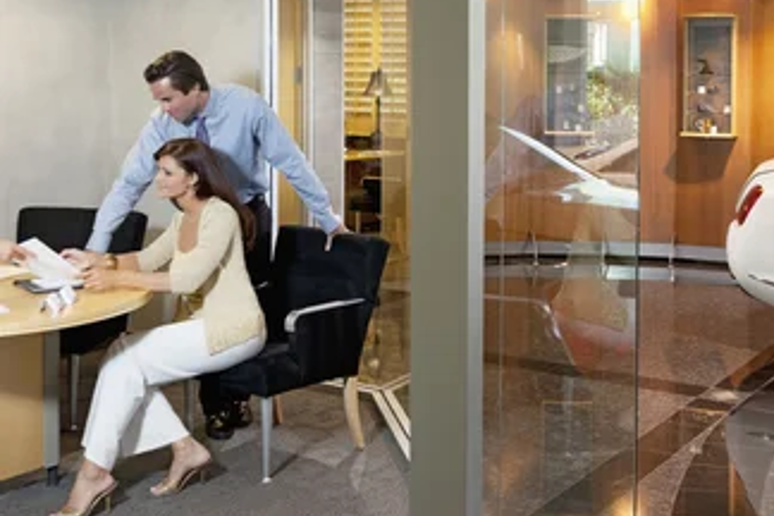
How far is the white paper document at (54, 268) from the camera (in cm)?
459.8
